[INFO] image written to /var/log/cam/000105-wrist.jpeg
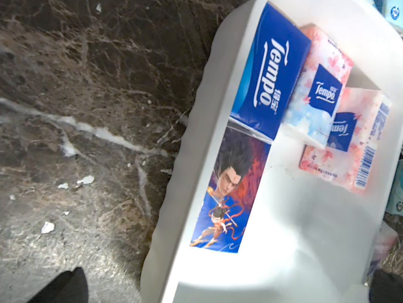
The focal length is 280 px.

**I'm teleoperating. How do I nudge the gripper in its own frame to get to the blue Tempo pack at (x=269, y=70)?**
Right 0.022 m / up 0.038 m / forward 0.111 m

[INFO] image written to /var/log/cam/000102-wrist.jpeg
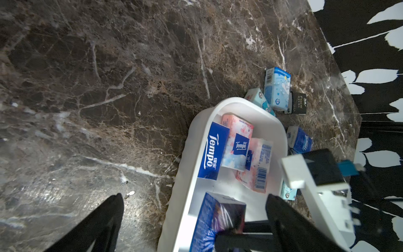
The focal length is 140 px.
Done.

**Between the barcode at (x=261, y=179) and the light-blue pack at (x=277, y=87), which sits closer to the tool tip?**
The barcode

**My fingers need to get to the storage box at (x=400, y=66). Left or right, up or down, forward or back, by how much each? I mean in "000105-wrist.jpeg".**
Right 0.125 m / up 0.031 m / forward 0.144 m

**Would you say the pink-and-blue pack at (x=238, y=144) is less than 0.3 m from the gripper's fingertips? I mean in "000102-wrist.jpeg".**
Yes

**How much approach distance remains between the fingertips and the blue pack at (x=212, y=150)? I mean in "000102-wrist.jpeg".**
0.090 m

